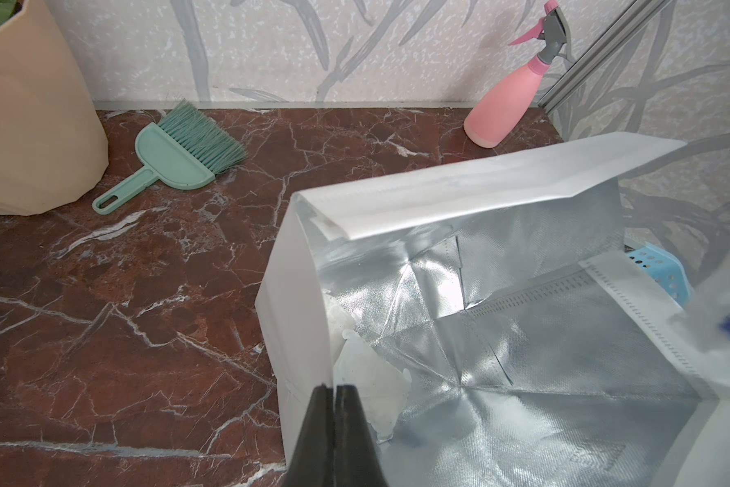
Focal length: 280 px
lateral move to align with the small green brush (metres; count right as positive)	-0.214
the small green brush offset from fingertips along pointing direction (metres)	0.347
